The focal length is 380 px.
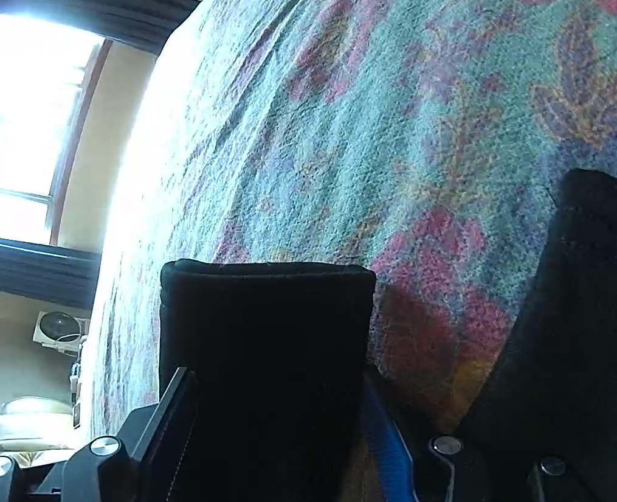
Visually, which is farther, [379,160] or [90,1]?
[90,1]

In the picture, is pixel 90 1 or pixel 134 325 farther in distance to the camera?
pixel 90 1

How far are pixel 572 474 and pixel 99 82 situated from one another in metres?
3.294

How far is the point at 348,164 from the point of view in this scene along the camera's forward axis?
14.3 centimetres

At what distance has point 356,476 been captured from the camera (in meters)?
0.106

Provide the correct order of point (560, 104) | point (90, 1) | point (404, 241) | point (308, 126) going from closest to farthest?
point (560, 104) → point (404, 241) → point (308, 126) → point (90, 1)

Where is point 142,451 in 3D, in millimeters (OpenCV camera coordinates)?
(-36, 44, 68)

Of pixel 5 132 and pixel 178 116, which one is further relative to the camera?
pixel 5 132

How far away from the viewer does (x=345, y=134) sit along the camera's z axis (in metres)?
0.149

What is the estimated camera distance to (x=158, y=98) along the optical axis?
0.746m

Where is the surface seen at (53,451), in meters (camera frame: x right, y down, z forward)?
(-1.230, 0.961, 1.309)

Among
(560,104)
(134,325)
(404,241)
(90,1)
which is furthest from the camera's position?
(90,1)

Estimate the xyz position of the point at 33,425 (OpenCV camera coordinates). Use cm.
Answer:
(-141.8, 88.7, 139.3)

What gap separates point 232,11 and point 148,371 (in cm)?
41.0

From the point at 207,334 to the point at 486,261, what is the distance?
79mm

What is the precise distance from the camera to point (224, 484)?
102 millimetres

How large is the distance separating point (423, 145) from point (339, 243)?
1.86 inches

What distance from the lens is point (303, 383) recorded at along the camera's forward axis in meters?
0.109

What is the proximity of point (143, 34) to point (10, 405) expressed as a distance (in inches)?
107.11

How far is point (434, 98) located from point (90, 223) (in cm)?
326.3

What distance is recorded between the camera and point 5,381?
188.1 cm

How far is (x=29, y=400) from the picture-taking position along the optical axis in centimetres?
159.7

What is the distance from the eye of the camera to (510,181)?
3.29 inches
